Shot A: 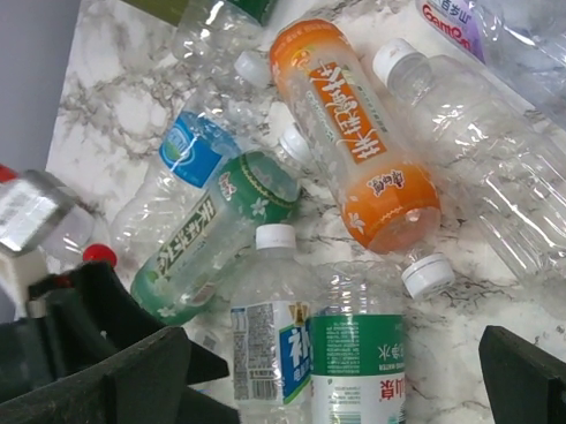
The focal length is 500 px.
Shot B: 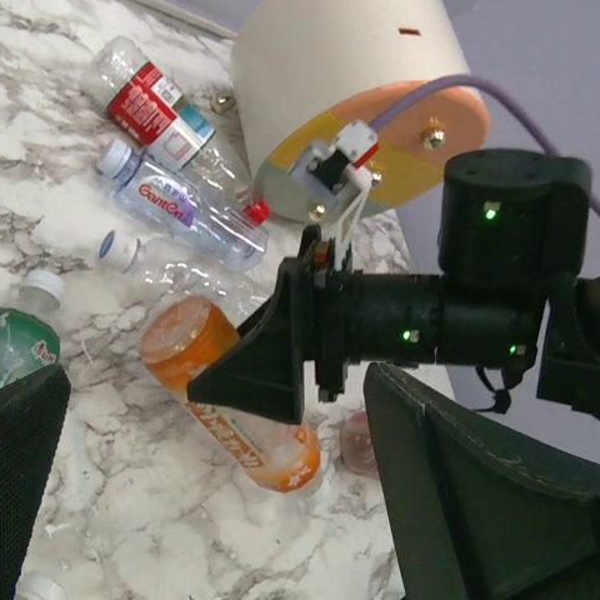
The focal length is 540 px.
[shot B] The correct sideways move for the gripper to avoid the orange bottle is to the right.
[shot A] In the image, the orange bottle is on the right.
